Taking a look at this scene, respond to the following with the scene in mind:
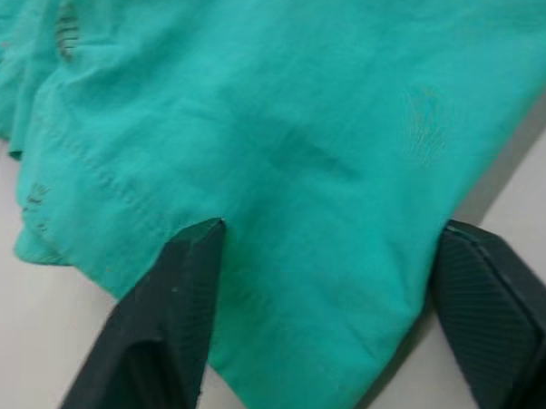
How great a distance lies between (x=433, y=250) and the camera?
85 mm

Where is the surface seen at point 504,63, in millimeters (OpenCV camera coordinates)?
(57, -35, 85)

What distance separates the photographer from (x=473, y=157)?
0.09m

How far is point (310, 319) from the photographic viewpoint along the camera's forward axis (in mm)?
96

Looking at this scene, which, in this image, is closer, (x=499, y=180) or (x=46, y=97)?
(x=499, y=180)

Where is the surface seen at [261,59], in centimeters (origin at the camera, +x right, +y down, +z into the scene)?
(-0.3, -4.2, 10.2)

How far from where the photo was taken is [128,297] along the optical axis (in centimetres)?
6.6

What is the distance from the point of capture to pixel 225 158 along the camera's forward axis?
103mm

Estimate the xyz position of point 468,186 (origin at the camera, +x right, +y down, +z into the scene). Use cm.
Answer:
(4.8, -0.4, 8.6)

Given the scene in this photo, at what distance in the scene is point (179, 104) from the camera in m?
0.11

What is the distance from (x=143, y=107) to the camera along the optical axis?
0.378 ft

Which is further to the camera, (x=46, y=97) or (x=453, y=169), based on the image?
(x=46, y=97)

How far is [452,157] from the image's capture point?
87mm

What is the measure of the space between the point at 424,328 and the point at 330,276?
2.7 cm

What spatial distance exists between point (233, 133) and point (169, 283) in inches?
1.98

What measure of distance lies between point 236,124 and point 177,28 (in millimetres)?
44

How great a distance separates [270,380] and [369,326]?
0.105 ft

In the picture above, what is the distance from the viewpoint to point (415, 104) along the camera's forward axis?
0.301ft

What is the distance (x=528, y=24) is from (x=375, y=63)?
3.7 cm

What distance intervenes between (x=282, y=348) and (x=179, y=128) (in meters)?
0.07
